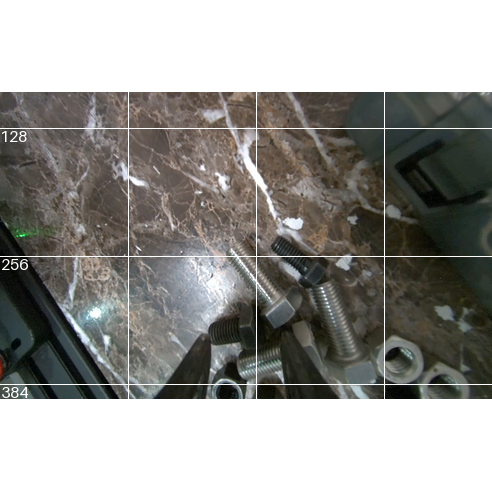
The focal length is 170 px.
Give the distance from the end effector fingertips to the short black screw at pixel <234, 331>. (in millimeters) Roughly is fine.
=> 13 millimetres
